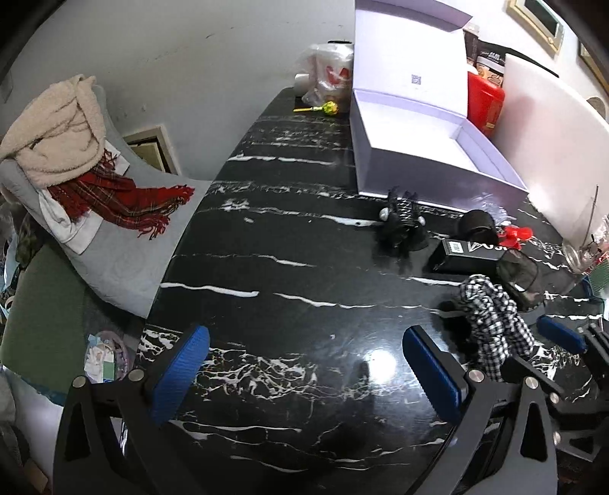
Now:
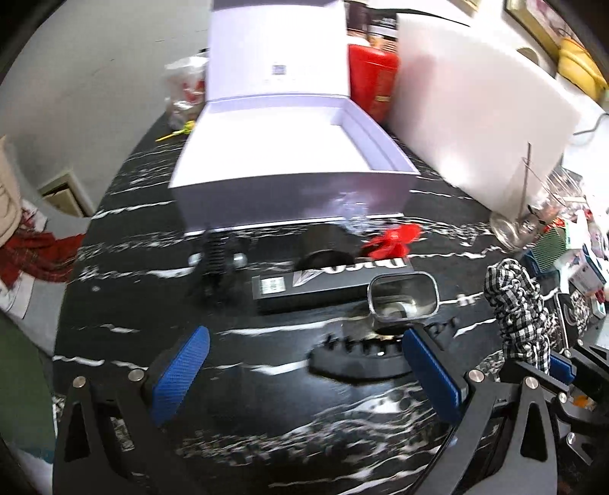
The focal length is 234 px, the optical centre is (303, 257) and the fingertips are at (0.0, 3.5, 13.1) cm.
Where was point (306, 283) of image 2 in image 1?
[474, 251]
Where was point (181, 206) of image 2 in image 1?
[362, 167]
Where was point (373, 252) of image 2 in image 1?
[502, 242]
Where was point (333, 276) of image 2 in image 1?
[488, 251]
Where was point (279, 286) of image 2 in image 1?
[459, 248]
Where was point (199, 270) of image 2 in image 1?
[390, 223]
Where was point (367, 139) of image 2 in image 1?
[484, 157]
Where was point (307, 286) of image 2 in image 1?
[475, 253]
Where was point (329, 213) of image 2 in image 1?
[469, 206]
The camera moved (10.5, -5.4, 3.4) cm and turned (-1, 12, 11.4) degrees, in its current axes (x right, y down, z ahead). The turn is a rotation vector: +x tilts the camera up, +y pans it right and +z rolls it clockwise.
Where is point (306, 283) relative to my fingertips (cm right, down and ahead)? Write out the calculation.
In image 1: (474, 251)
Lens distortion: too large to triangulate
Estimated depth ≈ 15.3 cm
Right of the camera = (x - centre x) × depth / focal length = (306 - 303) × 15.3 / 234 = 0.2 cm
Down from the camera = (y - centre y) × depth / focal length = (283 - 257) × 15.3 / 234 = 1.7 cm
From the fingertips = (right, down, depth) - fingertips = (0.2, 1.7, 15.3) - (0.0, 3.5, 13.1) = (0.2, -1.8, 2.2) cm
Between the fingers? no
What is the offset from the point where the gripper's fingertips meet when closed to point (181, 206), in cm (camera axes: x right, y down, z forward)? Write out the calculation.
In image 1: (362, 167)
Lens distortion: too large to triangulate
Estimated depth ≈ 17.7 cm
Right of the camera ≈ -10.4 cm
Down from the camera ≈ -4.4 cm
From the fingertips = (right, down, depth) - fingertips = (-10.4, -4.4, 17.7) - (0.0, 3.5, 13.1) = (-10.4, -7.9, 4.6) cm
Between the fingers? no
